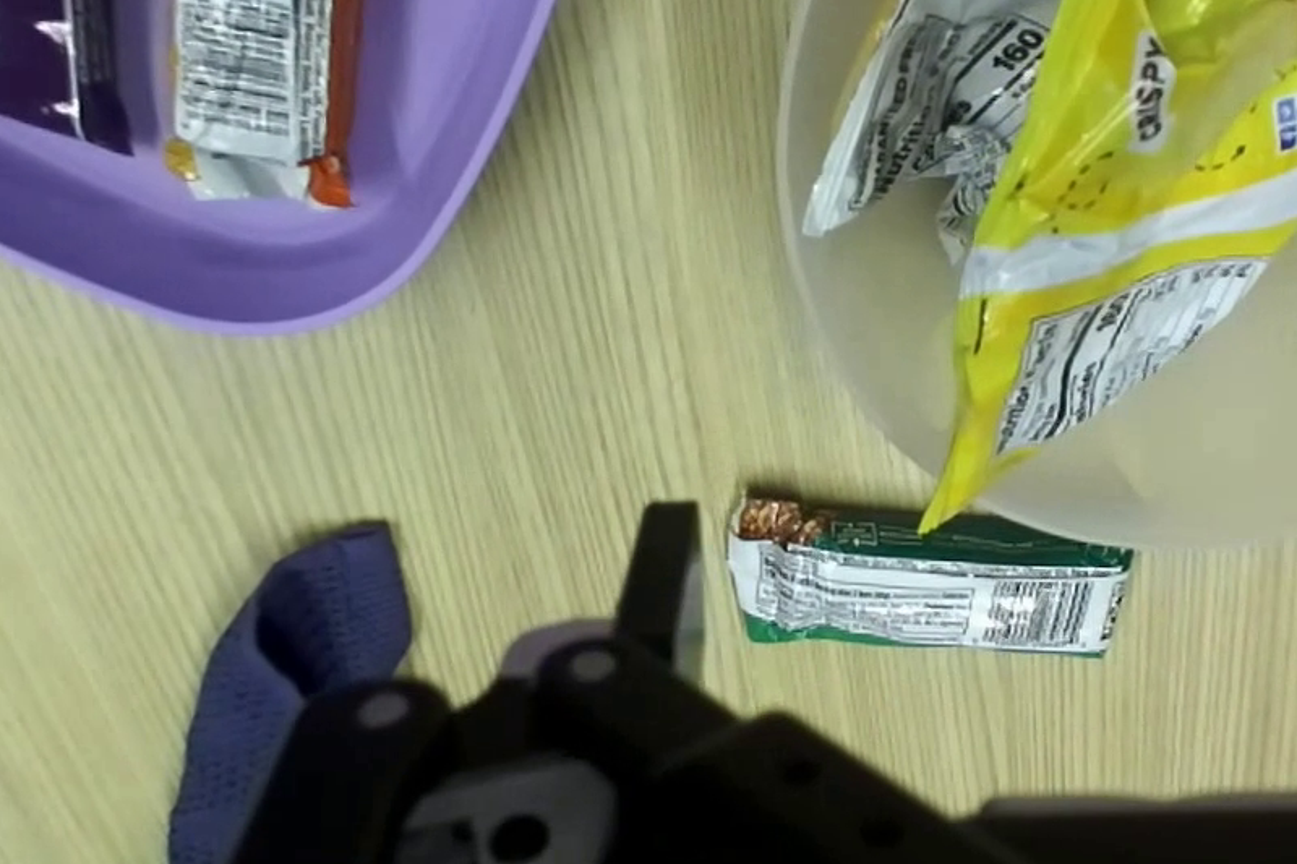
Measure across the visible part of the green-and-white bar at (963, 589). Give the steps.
Actual span ≈ 12.6 cm
Edges: (728, 561), (1119, 609)
Apparent span = √((1119 - 728)² + (609 - 561)²) = 394 px
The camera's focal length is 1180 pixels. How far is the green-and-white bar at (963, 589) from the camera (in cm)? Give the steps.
Depth = focal length × actual span / apparent span = 1180 × 12.6 / 394 = 37.7 cm
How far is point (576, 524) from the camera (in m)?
0.379
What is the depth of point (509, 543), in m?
0.381
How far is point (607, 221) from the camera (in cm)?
33.5
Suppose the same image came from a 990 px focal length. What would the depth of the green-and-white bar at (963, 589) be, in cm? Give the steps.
Depth = focal length × actual span / apparent span = 990 × 12.6 / 394 = 31.7 cm
